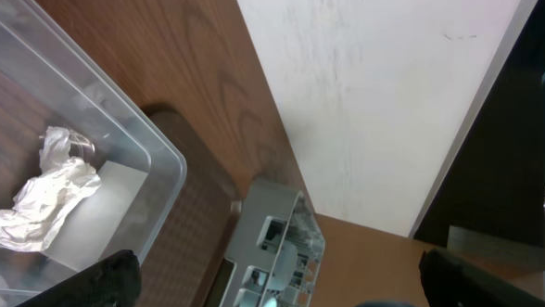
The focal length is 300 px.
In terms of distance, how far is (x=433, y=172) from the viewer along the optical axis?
2.220 ft

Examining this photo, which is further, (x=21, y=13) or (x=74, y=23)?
(x=74, y=23)

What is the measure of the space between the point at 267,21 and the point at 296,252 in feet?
1.536

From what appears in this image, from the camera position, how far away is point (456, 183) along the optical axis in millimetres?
715

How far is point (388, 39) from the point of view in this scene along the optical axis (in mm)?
421

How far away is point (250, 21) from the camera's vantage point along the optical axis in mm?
477

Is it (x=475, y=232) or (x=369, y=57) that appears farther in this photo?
(x=475, y=232)

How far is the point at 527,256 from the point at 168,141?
1223mm

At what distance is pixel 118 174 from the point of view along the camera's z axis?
26.9cm

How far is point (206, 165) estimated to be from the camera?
17.72 inches

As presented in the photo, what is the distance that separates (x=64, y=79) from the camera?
0.618 ft

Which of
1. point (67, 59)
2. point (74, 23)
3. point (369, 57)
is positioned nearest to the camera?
point (67, 59)

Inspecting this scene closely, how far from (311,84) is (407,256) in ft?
2.691

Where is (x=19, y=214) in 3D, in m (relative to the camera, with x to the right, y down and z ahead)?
(-0.186, 0.045, 0.222)

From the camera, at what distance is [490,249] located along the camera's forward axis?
100.2cm

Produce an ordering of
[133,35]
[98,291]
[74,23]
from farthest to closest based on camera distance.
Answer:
[133,35] > [74,23] > [98,291]

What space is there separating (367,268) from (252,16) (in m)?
0.949

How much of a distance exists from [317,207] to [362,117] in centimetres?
62.9

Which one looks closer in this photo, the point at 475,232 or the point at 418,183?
the point at 418,183

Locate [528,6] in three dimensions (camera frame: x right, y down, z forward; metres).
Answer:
(0.284, -0.163, 0.327)

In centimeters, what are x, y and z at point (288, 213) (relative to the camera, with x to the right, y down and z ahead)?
(3.1, 11.4, 56.7)

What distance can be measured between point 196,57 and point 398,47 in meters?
0.281

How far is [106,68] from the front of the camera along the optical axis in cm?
28.3
